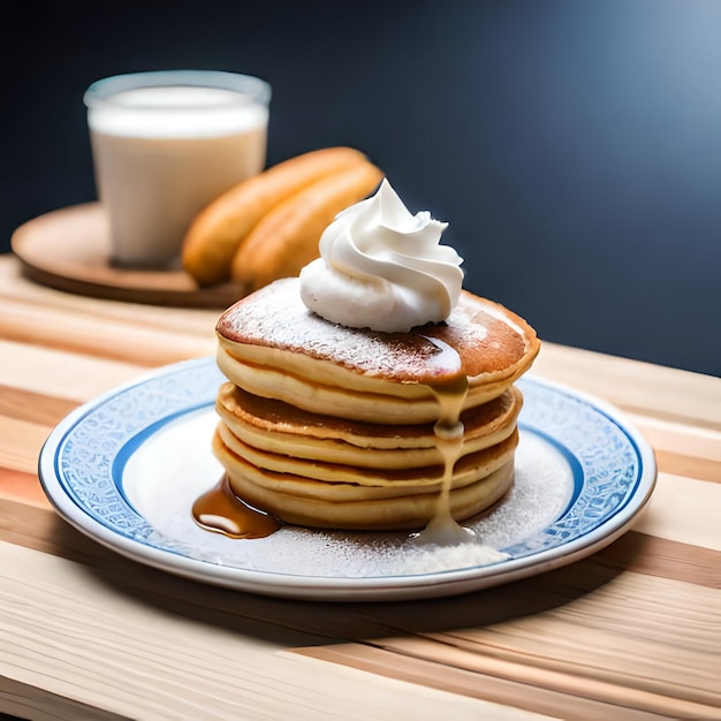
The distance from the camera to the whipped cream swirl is 0.593 meters.
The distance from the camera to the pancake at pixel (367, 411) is 0.568 meters.
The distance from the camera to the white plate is 0.627 meters.
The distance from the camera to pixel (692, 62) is 0.923 meters.
